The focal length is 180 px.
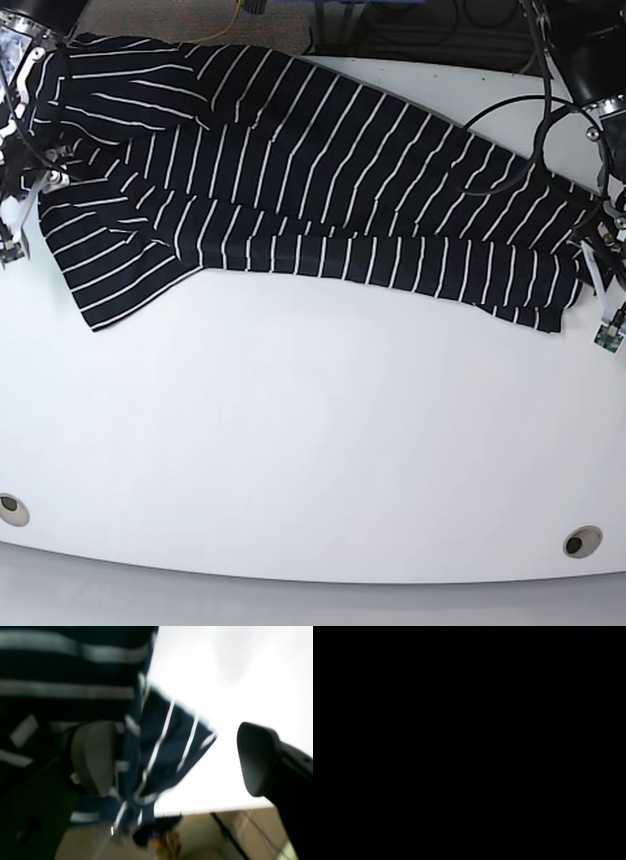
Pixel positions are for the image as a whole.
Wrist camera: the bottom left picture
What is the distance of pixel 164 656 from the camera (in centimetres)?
16.0

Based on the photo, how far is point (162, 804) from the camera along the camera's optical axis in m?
0.24

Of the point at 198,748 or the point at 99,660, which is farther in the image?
the point at 198,748

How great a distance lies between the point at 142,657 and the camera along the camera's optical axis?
141 millimetres

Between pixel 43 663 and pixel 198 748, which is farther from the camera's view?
pixel 198 748

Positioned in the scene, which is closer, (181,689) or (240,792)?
(181,689)

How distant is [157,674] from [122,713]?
0.05m

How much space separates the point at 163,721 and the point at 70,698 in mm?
77

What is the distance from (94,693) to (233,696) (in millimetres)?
148

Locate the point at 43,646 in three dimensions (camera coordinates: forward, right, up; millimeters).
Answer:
(127, -75, 65)

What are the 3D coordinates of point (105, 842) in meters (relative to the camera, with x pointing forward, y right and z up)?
(0.923, -0.248, -0.500)

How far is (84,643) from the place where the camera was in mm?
131

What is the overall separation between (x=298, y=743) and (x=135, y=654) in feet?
0.99

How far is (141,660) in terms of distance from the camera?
0.463 ft

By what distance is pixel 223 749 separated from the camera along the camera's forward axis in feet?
0.76

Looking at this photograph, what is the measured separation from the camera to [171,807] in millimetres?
248

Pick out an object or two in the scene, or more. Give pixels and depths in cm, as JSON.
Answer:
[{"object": "striped cloth", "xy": [158, 756], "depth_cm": 17.6}]

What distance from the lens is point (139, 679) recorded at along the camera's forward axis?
145mm
